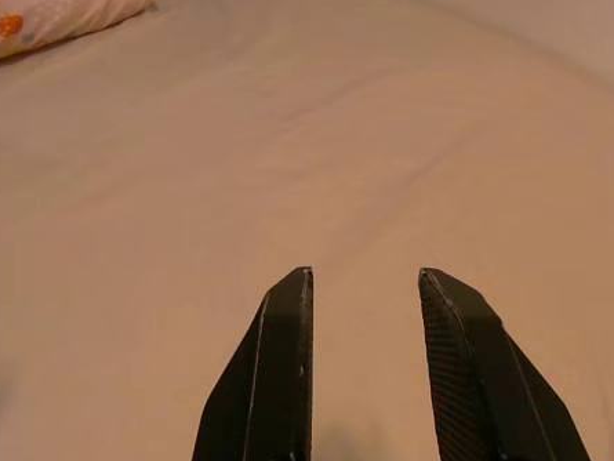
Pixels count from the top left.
Q1. please estimate depth for the spot at pixel (607, 358)
Tell me briefly.
A1. About 47.5 centimeters from the camera.

Q2. Estimate depth: the spot at pixel (11, 370). Tell me briefly.
A2. About 44.1 centimeters.

Q3. From where the camera is, is the spot at pixel (431, 301) the more distant one compared to the spot at pixel (611, 374)?
A3. no

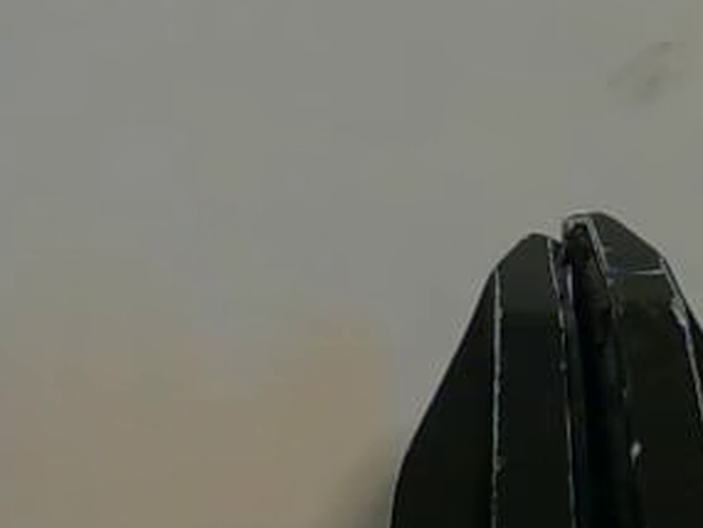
Q4. please estimate depth for the spot at pixel (445, 477)
Tell me briefly.
A4. About 7.6 centimeters from the camera.

Q5. Estimate depth: the spot at pixel (625, 60). Tell me briefly.
A5. About 28.3 centimeters.

Q6. From where the camera is, is the spot at pixel (553, 250) the more distant one compared to the spot at pixel (307, 272)?
A6. no

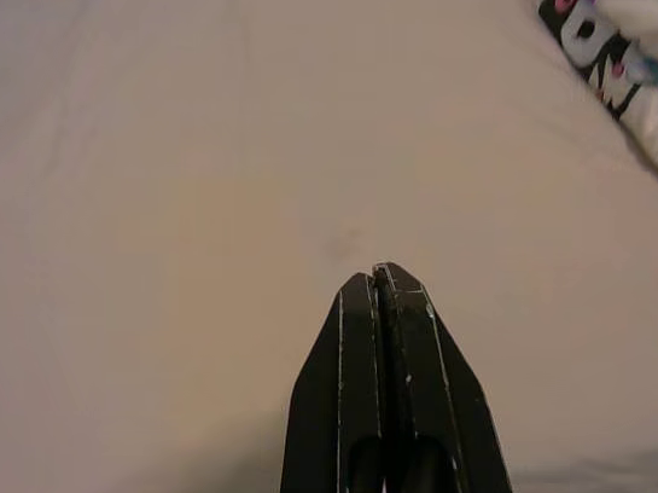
Q7. please estimate depth for the spot at pixel (389, 4)
Tell me briefly.
A7. About 48.5 centimeters from the camera.

Q8. Estimate depth: the spot at pixel (295, 477). Tell me briefly.
A8. About 6.5 centimeters.

Q9. From where the camera is, is the spot at pixel (204, 335) the more distant one compared to the spot at pixel (424, 303)?
A9. yes

